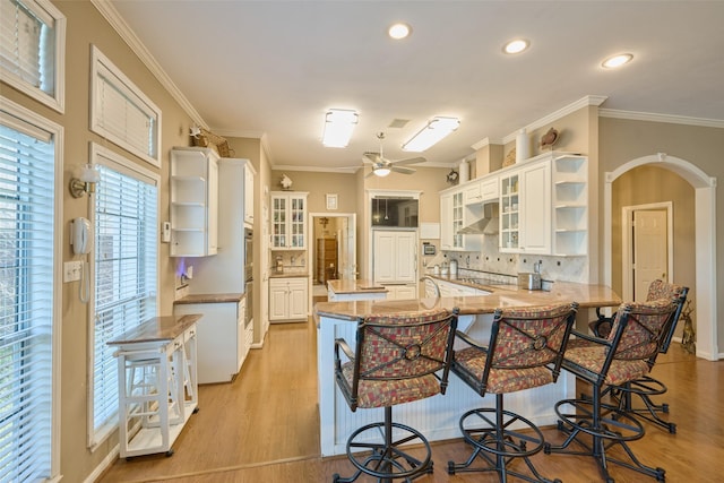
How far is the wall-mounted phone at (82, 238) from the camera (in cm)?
178.1
